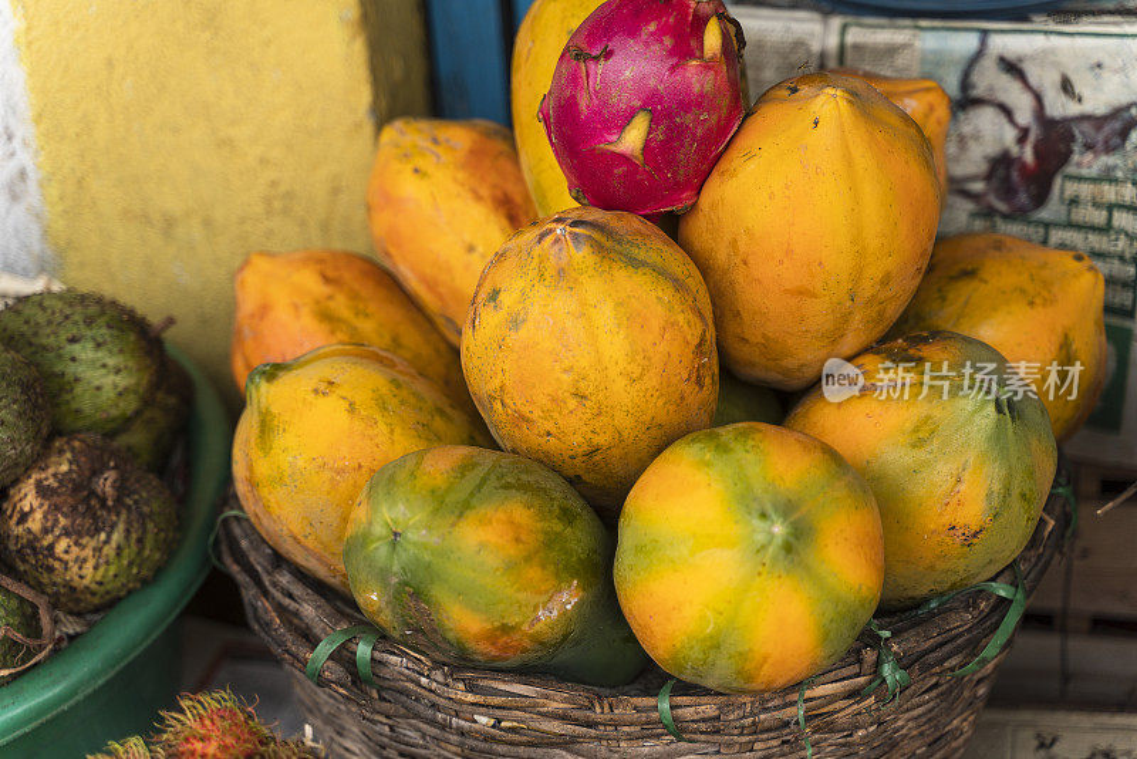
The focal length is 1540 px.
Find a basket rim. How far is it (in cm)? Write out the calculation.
Pixel: (634, 700)
Edges: (276, 654), (998, 660)
Size in pixels = sqrt((998 - 276)**2 + (660 - 654)**2) = 722 px
Actual size ~ 40.6 cm
Depth = focal length * actual size / size in pixels = 1540 * 40.6 / 722 = 86.6 cm
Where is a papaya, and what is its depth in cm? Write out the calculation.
Pixel: (813, 226)
Edges: (759, 383), (861, 81)
Size in pixels = sqrt((861 - 759)**2 + (383 - 81)**2) = 319 px
Actual size ~ 18.1 cm
Depth = focal length * actual size / size in pixels = 1540 * 18.1 / 319 = 87.4 cm
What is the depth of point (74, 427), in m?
1.086
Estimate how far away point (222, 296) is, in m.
1.263
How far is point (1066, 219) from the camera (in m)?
1.135
